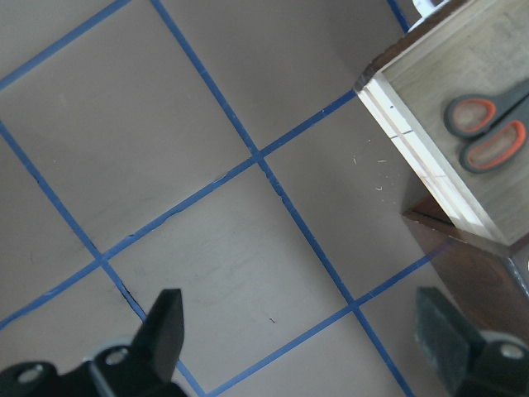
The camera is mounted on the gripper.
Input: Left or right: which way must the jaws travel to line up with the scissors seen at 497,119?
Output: Looks like right.
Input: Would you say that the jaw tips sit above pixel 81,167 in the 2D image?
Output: No.
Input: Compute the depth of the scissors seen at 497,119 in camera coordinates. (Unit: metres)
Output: It's about 0.366 metres away.
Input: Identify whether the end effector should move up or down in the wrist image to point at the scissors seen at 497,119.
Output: Up, in its own frame.
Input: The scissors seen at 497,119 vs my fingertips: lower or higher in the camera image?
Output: In the camera image, the scissors seen at 497,119 appears higher than the fingertips.
